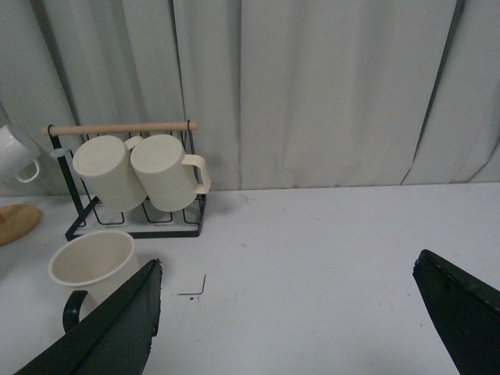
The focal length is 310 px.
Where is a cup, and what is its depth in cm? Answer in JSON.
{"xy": [160, 162], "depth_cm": 43.0}
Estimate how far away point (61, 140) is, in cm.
52.1
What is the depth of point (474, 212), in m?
0.578
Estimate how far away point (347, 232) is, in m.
0.534
